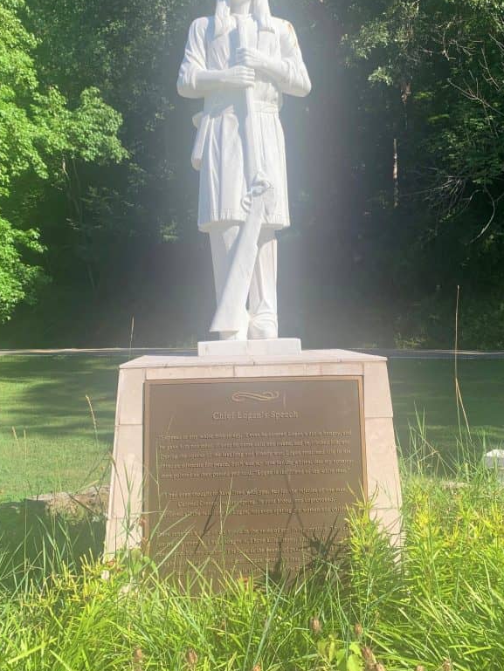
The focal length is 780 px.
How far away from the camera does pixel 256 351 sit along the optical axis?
14.8 ft

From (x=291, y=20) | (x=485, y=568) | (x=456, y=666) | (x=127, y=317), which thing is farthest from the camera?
(x=127, y=317)

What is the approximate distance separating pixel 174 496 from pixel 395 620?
1228 millimetres

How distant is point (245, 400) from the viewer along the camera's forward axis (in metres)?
3.69

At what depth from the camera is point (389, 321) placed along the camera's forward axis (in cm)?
2045

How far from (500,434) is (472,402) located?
7.68 ft

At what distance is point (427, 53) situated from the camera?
19.1 meters

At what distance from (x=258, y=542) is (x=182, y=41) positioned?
66.1 feet

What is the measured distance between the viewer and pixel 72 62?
22.5m

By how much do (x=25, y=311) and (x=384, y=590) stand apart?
26.0 m

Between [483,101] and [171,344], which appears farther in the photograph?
[171,344]

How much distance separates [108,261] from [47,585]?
921 inches

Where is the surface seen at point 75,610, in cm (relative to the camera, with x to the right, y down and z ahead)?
(-57, 88, 255)

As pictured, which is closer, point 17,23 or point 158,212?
point 17,23

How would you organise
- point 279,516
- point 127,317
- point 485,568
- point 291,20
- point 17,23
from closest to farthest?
point 485,568 < point 279,516 < point 17,23 < point 291,20 < point 127,317

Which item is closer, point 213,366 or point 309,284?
point 213,366

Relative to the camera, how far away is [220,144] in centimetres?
514

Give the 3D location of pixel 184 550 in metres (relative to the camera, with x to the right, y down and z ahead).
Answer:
(-0.30, 0.94, 3.48)

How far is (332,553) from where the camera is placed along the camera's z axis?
131 inches

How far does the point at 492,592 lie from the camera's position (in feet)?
7.96

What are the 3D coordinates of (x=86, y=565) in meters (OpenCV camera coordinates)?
(-0.58, 0.82, 2.81)

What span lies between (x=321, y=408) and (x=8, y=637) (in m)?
1.81

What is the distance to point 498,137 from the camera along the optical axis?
59.8 feet
